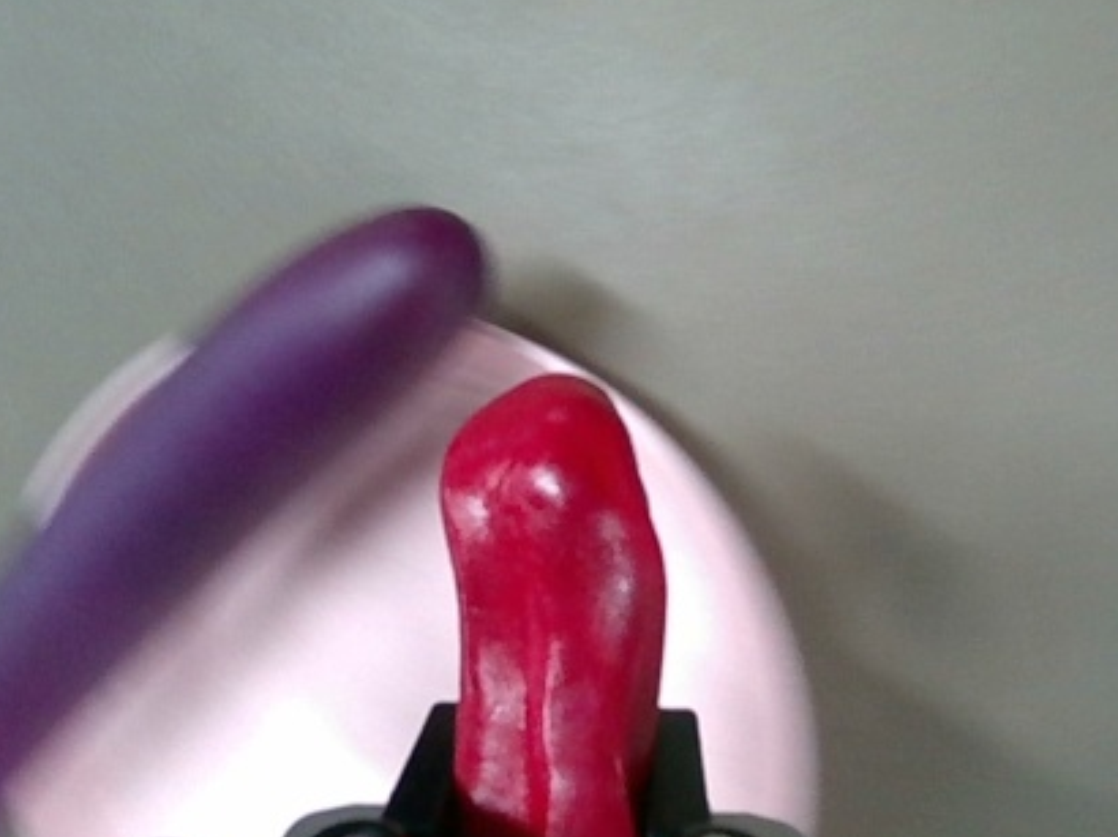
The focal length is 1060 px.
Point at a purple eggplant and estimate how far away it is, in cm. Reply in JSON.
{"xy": [282, 383], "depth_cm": 19.3}
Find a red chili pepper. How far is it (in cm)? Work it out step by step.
Location: (554, 549)
Endpoints: (459, 713), (656, 715)
Apparent size = sqrt((656 - 459)^2 + (715 - 713)^2) = 197 px
True size ≈ 2.5 cm
Distance from the camera = focal length * true size / apparent size = 1060 * 2.5 / 197 = 13.5 cm
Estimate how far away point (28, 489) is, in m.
0.29
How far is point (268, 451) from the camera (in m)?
0.20
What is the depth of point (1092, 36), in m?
0.22
